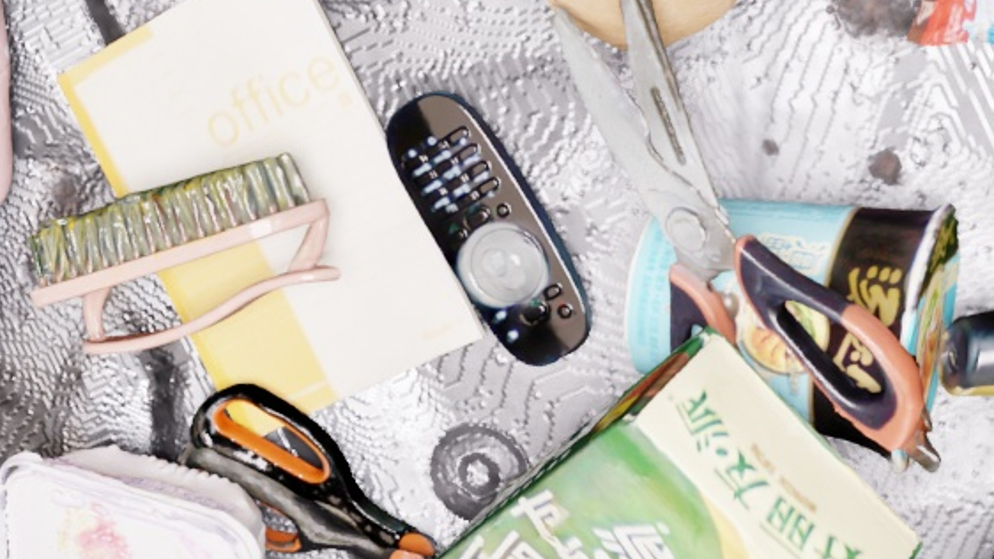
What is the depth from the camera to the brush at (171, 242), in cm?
75.7
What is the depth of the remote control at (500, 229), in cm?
74.2
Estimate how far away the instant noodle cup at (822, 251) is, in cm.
67.3
